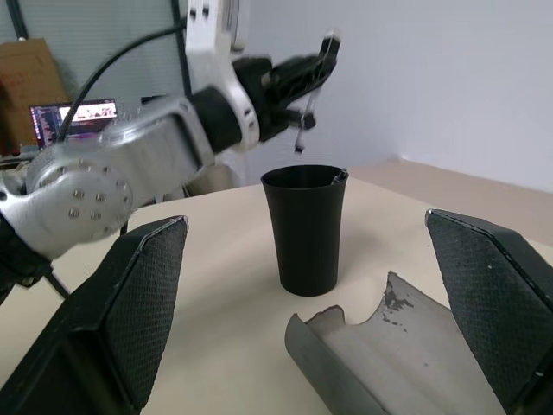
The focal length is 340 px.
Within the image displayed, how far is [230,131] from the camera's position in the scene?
240 mm

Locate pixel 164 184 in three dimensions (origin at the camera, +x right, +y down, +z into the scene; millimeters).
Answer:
(-72, -15, 227)

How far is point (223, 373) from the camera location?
0.821ft

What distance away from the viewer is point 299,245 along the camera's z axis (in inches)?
12.31

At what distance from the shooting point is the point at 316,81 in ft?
0.898

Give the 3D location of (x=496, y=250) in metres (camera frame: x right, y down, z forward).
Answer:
(0.047, 0.009, 0.070)

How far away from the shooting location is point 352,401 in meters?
0.196

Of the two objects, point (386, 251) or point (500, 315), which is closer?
point (500, 315)

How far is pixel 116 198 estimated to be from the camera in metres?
0.208

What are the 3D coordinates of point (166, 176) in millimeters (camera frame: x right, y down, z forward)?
(-70, -20, 226)

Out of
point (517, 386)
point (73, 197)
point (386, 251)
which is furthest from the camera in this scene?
point (386, 251)

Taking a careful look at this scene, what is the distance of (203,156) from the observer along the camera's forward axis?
235 millimetres

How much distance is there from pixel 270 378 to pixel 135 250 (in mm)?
208

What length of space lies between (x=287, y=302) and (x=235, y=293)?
0.055m

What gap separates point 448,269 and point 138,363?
3.05 inches

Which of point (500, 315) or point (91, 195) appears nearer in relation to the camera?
point (500, 315)

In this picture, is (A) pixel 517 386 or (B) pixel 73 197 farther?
(B) pixel 73 197

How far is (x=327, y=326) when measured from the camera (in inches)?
10.95

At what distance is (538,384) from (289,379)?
205 millimetres

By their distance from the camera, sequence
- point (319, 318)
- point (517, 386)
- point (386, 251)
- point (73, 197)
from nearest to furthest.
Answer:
point (517, 386) < point (73, 197) < point (319, 318) < point (386, 251)

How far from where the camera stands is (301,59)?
0.270 metres

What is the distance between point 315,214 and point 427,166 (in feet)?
1.801

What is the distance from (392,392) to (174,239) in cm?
20.4
